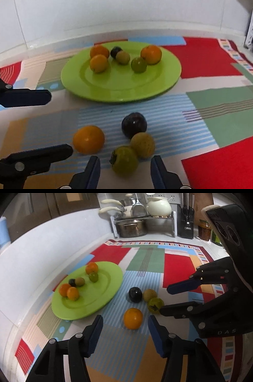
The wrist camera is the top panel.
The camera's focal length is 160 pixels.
### How wide do my fingers need to spread to hold the green persimmon seen at (125, 160) in mm?
26

### How far is the green persimmon seen at (125, 160) located from the green plate seen at (156, 87) in mm?
129

### What's the spatial distance between the tan fruit seen at (142, 144) and the dark plum seen at (133, 124) in mm?
27

### What's nearer the camera in this picture, the green plate seen at (156, 87) or the tan fruit seen at (142, 144)?
tan fruit

### Which is closer: the green persimmon seen at (125, 160), the dark plum seen at (133, 124)?
green persimmon

